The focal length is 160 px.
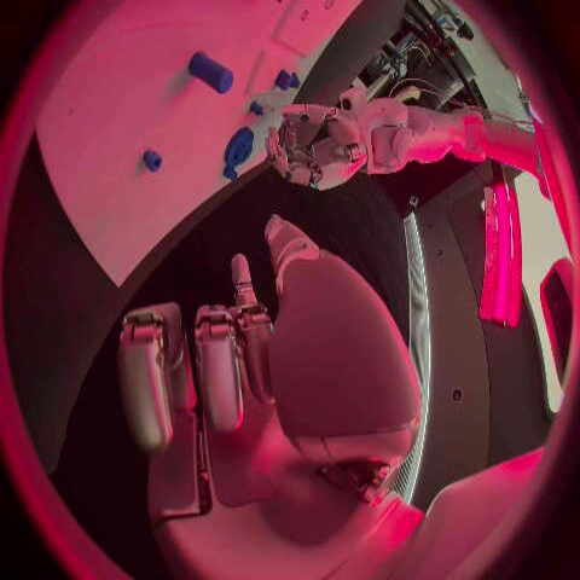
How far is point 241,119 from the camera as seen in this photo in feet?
0.612

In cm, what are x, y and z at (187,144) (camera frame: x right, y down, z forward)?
(-11.1, -13.3, 13.9)

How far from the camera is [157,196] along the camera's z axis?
5.86 inches

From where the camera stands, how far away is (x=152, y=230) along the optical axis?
17.8cm

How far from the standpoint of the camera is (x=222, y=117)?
0.507ft

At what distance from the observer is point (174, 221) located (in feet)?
0.717

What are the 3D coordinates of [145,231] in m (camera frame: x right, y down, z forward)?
(-0.183, -0.062, 0.164)

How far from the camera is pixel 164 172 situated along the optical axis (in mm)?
135

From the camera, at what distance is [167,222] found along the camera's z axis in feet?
0.661

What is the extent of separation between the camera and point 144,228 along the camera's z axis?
15.9 cm

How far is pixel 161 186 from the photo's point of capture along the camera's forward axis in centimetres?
14.5
